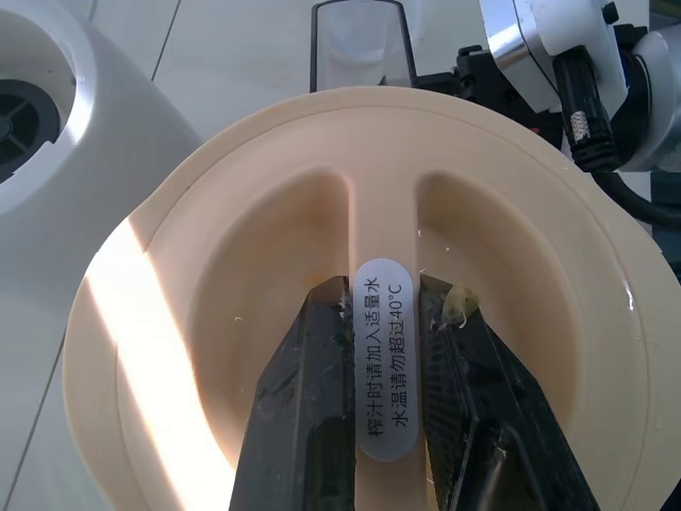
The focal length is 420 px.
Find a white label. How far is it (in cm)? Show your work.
Position in the image: (383, 351)
Endpoints: (383, 258), (389, 460)
Span in pixels = √((389 − 383)² + (460 − 258)²) = 202 px
Real span ≈ 4.1 cm
Depth = focal length × real span / span in pixels = 420 × 4.1 / 202 = 8.5 cm
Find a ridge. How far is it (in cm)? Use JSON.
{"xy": [379, 225], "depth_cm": 9.8}
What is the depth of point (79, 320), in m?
0.096
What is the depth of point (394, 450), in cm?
8.2
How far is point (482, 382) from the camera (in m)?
0.064
